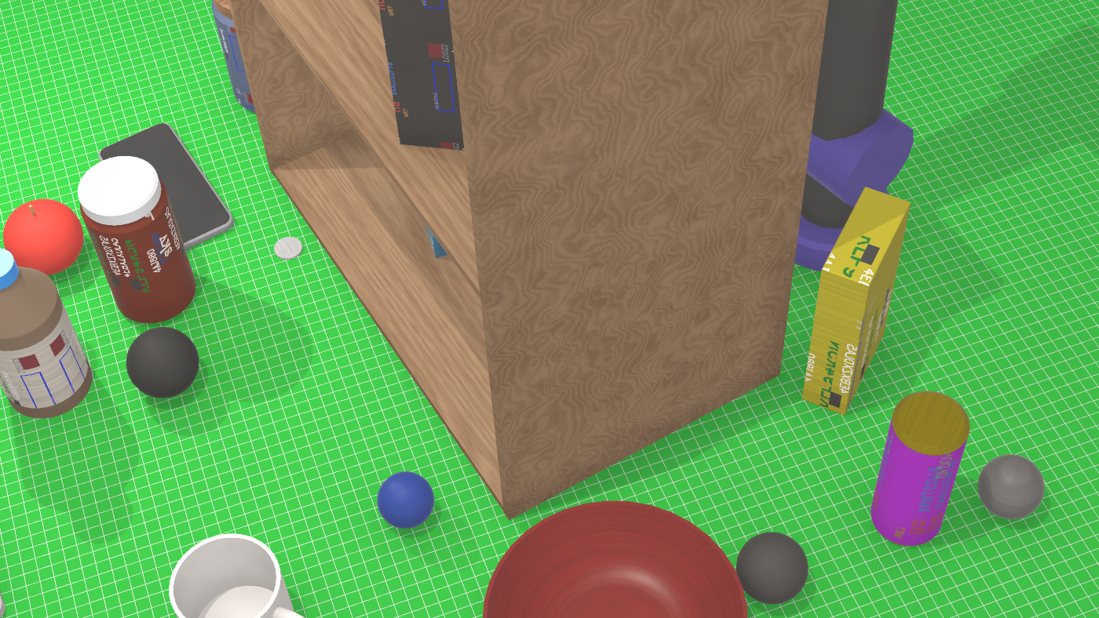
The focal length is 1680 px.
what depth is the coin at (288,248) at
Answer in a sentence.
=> From where the picture was taken, the coin at (288,248) is about 144 centimeters away.
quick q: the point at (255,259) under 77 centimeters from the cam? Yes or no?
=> no
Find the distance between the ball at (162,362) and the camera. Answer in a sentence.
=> The depth at the ball at (162,362) is 131 centimeters.
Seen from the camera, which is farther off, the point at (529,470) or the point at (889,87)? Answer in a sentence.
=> Depth comparison of the point at (529,470) and the point at (889,87): the farther is the point at (889,87).
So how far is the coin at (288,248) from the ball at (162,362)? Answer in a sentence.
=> As the crow flies, the coin at (288,248) to the ball at (162,362) is 18 centimeters.
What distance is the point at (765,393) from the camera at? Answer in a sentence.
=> The camera is separated from the point at (765,393) by 134 centimeters.
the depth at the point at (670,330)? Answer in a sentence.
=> The camera sees the point at (670,330) at a depth of 121 centimeters.
